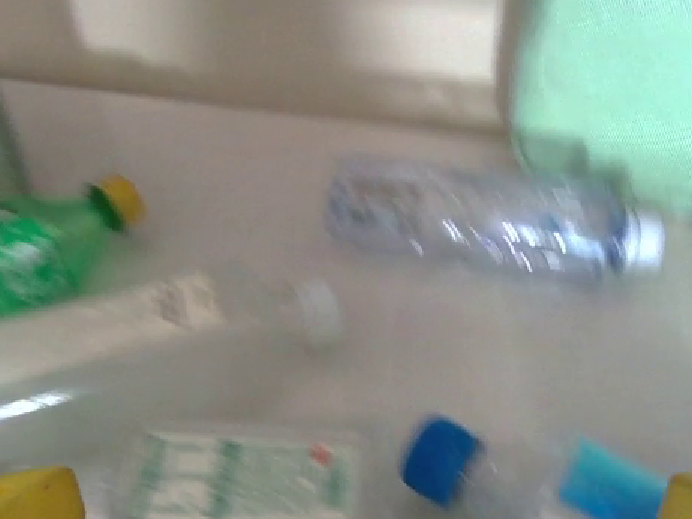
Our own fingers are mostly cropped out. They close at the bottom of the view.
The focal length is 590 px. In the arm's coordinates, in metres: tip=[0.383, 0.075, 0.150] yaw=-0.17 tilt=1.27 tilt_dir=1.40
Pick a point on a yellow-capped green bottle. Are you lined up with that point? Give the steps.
Yellow-capped green bottle: pixel (23, 252)
Where the gripper would land, going straight down: below the image
Gap right in the image: about -0.169 m
Gap up in the image: about 0.170 m
Image right, in the arm's axes = (cos(yaw), sin(yaw)) = (cos(-0.17), sin(-0.17)) = (0.986, -0.169)
Image up, in the arm's axes = (-sin(yaw), cos(yaw)) = (0.169, 0.986)
Move = gap right * image right + gap up * image up = -0.169 * (0.986, -0.169) + 0.170 * (0.169, 0.986) = (-0.138, 0.196) m
New position = tip + move = (0.383, 0.075) + (-0.138, 0.196) = (0.245, 0.271) m
Length of the move = sqrt((-0.138)^2 + 0.196^2) = 0.240 m
Lined up (within 0.02 m)? 0.240 >= 0.02, so no
